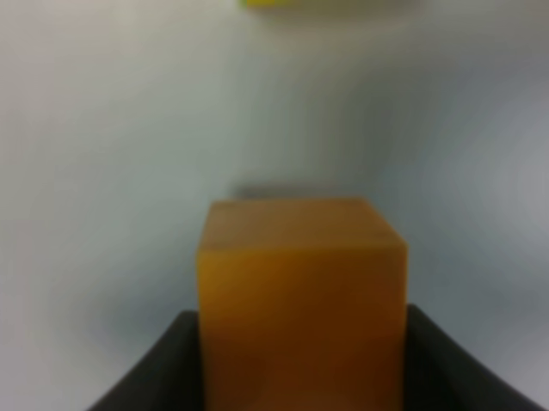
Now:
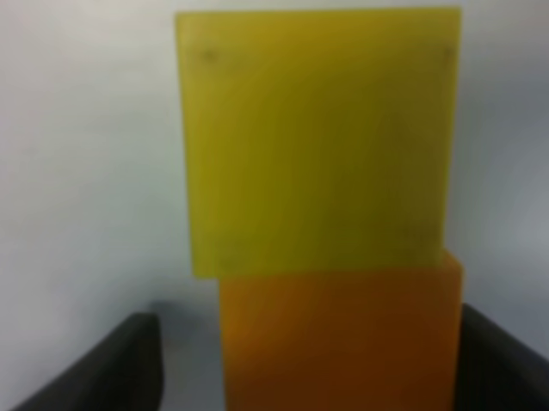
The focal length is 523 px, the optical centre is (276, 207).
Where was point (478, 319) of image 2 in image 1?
on the gripper
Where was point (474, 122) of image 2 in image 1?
out of view
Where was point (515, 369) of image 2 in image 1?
on the gripper
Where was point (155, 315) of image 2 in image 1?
on the gripper
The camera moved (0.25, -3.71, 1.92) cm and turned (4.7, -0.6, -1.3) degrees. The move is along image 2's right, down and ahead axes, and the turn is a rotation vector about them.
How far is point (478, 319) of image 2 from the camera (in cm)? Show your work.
In image 1: it moves with the camera, so can't triangulate
Estimated depth ≈ 10.7 cm
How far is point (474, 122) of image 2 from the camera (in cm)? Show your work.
In image 1: out of view, so can't triangulate
Estimated depth ≈ 11.7 cm
